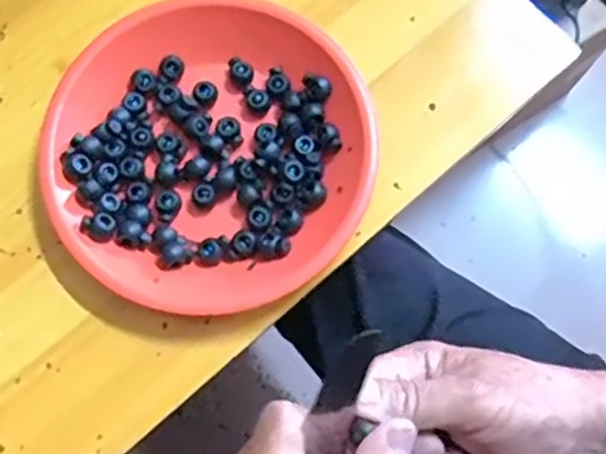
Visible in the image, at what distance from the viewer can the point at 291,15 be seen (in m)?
0.433

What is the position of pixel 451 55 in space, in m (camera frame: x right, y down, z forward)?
(0.097, -0.112, 0.465)

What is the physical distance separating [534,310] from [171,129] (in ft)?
2.241

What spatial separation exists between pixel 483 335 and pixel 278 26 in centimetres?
27.4

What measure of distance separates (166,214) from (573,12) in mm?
509

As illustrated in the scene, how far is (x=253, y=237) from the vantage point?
421 millimetres

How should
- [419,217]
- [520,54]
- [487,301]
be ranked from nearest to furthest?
1. [520,54]
2. [487,301]
3. [419,217]

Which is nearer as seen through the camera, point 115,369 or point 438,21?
point 115,369

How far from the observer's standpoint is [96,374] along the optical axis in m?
0.419

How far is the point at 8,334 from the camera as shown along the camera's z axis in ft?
1.399

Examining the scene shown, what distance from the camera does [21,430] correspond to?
412 millimetres

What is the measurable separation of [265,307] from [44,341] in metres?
0.134

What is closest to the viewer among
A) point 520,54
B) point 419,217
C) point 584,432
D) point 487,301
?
point 584,432

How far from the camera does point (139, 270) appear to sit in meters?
0.415

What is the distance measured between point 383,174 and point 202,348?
154 millimetres

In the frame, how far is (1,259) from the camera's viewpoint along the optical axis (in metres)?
0.437

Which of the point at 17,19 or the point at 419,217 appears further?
the point at 419,217

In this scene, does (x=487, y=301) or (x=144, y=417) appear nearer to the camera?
(x=144, y=417)

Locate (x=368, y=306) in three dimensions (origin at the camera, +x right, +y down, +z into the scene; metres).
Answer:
(0.048, 0.058, 0.522)

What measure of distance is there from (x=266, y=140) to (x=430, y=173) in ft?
0.351

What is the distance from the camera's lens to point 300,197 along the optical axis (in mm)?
426

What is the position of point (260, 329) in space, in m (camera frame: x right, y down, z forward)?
(-0.024, 0.059, 0.417)

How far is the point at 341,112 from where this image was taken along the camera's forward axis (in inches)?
17.01
